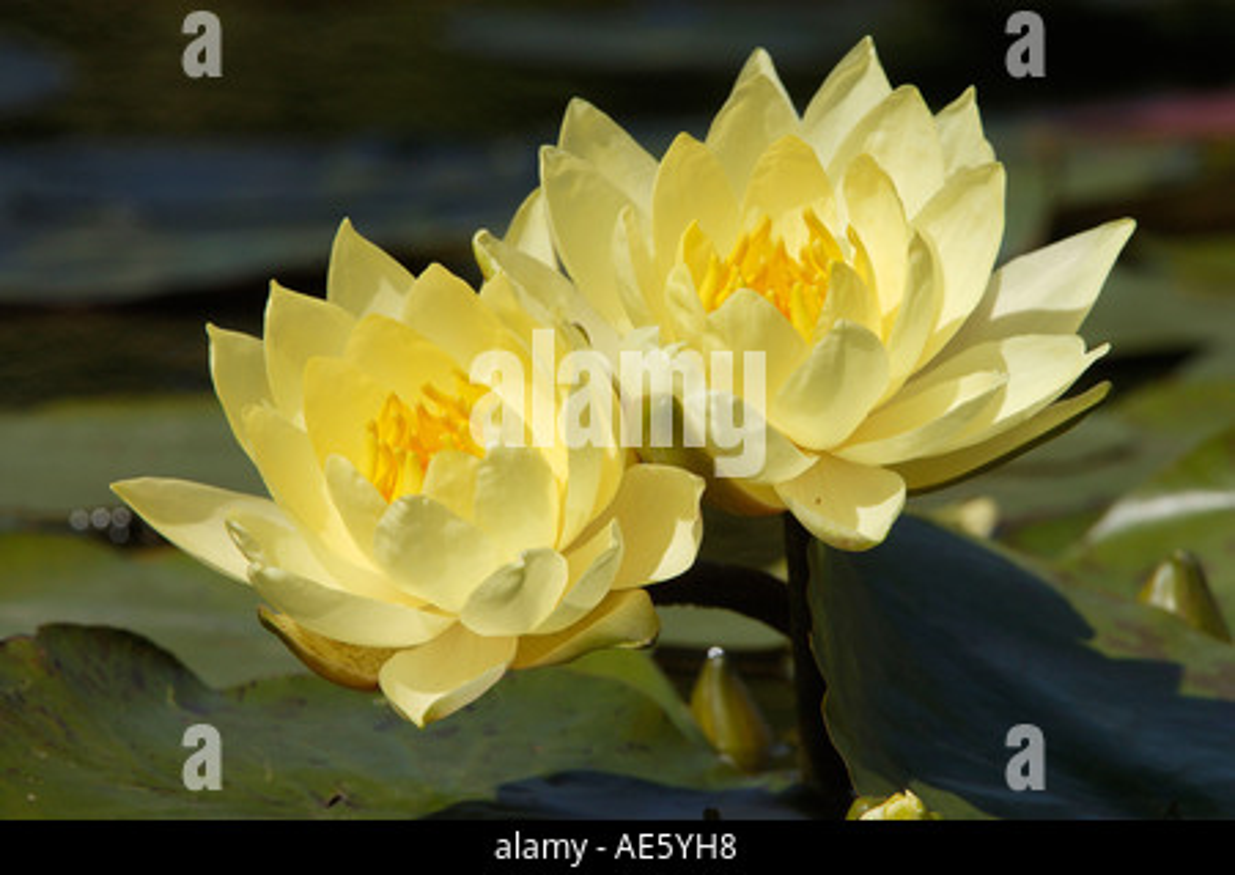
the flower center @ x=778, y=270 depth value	51.2 cm
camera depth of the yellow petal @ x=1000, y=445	49.3 cm
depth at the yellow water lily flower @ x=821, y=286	50.6 cm
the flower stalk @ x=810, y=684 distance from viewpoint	54.7 cm
